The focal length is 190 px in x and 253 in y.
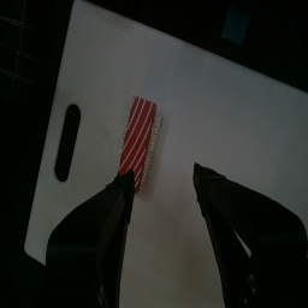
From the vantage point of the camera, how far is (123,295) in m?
0.248

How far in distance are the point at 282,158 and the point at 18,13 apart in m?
0.316

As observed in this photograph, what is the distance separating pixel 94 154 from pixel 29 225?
0.125 m

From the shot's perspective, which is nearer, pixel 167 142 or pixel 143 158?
pixel 143 158

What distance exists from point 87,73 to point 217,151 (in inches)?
6.80

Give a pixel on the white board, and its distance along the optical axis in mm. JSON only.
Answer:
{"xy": [229, 108], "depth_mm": 212}

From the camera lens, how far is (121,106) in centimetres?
23.0

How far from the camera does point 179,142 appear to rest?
22.2cm

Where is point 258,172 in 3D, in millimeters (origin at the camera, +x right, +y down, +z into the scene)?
(117, 12, 211)

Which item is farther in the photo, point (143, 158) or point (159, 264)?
point (159, 264)

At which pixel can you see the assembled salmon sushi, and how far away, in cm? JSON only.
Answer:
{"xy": [142, 140], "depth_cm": 19.9}

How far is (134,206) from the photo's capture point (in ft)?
0.776

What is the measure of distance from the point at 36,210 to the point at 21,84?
125 mm

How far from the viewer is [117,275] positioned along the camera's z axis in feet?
0.334

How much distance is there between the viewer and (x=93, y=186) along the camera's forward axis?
0.243 m

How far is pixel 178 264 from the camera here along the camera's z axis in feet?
0.764

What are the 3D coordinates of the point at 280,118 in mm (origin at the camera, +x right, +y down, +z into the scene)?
(138, -32, 204)

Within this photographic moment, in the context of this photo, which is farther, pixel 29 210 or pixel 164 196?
pixel 29 210

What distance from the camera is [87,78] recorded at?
0.235m
